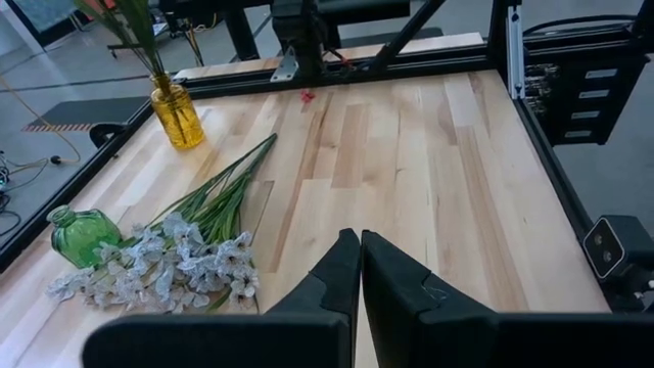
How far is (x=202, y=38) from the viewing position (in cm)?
363.3

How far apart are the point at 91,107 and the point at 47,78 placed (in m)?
1.464

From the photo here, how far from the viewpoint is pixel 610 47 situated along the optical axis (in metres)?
0.558

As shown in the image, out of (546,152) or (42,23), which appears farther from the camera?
(42,23)

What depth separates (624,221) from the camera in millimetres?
283

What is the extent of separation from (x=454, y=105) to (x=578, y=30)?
31.0 cm

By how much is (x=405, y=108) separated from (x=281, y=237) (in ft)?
1.032

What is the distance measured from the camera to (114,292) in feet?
1.237

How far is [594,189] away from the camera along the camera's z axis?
1.422 metres

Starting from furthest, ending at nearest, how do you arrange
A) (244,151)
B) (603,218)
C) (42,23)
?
1. (42,23)
2. (244,151)
3. (603,218)

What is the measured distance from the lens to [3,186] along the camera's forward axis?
226.4 cm

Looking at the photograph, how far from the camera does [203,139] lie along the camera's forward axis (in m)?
0.617

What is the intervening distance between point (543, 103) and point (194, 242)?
0.672 metres

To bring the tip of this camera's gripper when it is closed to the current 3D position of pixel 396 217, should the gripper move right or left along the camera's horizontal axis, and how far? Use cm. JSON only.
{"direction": "right", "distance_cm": 7.2}

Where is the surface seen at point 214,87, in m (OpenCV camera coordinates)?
(-0.260, -0.223, 0.740)

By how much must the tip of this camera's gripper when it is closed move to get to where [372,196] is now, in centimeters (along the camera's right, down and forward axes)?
(4.6, -0.6, 32.5)

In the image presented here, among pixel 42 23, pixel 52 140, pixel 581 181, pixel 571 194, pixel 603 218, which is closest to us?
pixel 603 218

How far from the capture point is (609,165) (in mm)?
1501

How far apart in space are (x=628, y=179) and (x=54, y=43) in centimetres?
646.8

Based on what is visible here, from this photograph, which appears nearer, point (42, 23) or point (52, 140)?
point (52, 140)

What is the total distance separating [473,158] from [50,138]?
11.079ft

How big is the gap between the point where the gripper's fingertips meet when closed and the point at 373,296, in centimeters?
2.5

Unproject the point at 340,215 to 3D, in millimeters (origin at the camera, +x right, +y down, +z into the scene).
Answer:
(14, 36, 423)

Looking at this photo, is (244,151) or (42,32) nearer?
(244,151)

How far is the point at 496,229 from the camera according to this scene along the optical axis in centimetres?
36.4

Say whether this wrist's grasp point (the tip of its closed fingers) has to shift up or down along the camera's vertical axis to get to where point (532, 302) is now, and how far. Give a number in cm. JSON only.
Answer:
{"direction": "down", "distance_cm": 8.7}

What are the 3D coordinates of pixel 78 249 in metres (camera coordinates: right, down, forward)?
(-0.316, 0.079, 0.411)
